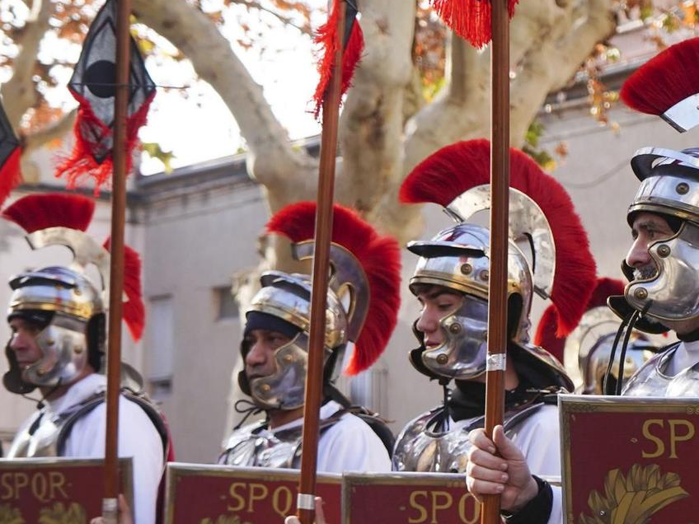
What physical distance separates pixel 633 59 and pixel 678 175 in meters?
17.5

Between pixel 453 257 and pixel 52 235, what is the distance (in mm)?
2067

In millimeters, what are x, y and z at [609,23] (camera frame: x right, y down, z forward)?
(1398, -1283, 10571)

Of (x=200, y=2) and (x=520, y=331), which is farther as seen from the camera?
(x=200, y=2)

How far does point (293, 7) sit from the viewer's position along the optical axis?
13.3m

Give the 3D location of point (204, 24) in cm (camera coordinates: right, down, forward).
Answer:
(-72, -119, 1000)

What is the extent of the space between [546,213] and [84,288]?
5.89ft

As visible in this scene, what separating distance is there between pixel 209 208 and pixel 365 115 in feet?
61.4

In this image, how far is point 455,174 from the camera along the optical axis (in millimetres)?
5606

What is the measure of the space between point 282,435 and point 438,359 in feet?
2.94

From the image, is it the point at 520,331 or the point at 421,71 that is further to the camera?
the point at 421,71

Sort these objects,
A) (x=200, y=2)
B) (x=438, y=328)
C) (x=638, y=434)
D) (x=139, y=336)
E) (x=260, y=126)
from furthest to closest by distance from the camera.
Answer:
(x=200, y=2) > (x=260, y=126) > (x=139, y=336) > (x=438, y=328) > (x=638, y=434)

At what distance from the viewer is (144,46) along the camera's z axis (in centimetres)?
1295

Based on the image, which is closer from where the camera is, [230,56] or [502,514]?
[502,514]

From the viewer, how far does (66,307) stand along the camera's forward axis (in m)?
6.40

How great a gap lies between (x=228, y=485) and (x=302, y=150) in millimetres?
5335

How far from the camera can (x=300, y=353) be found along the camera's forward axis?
5927 mm

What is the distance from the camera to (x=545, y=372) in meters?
5.04

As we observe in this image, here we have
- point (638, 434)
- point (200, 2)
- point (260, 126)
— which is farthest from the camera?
point (200, 2)

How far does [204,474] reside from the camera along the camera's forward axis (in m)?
5.43

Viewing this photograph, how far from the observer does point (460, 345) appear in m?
5.11

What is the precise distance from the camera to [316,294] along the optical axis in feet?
15.2

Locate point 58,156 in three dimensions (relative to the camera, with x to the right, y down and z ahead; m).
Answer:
(-1.19, -0.43, 8.20)
